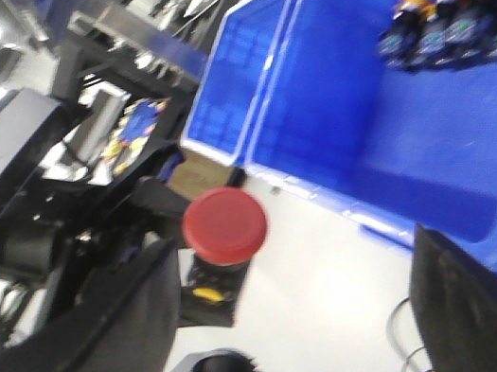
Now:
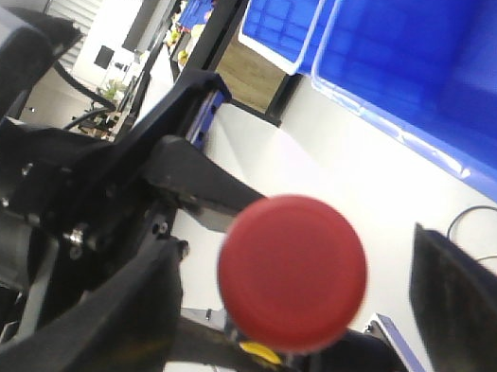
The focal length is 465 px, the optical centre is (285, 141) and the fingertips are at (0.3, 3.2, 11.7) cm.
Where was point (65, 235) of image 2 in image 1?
[77, 237]
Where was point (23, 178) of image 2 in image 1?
[47, 202]
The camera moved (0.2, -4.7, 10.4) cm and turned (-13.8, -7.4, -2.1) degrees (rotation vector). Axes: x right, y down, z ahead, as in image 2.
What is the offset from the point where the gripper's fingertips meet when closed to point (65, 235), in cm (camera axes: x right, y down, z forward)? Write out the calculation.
Match in image 1: (77, 237)
Lens distortion: small
Corrected for the turn = (77, 237) rotated by (13.8, 7.4, 2.1) degrees = (147, 116)
Parallax in y = 116 − 235 = -119 px
Pixels from centre = 116 − 141 = -25 px
Depth = (focal length × move down − pixels from centre × move ahead) / parallax = (465 × (-4.7) − (-25) × 10.4) / (-119) = (-2185.5 − (-260)) / (-119) = -1925.5 / (-119) = 16.2 cm
Right of the camera = (x − centre x) × depth / focal length = (65 − 285) × 16.2 / 465 = -7.7 cm
Down from the camera = (y − centre y) × depth / focal length = (235 − 141) × 16.2 / 465 = 3.3 cm
Offset = (right, down, depth) − fingertips = (-7.7, 3.3, 16.2) − (0.3, 3.2, 11.7) = (-8.0, 0.1, 4.5) cm
Would closing now pinch that exact spot? no
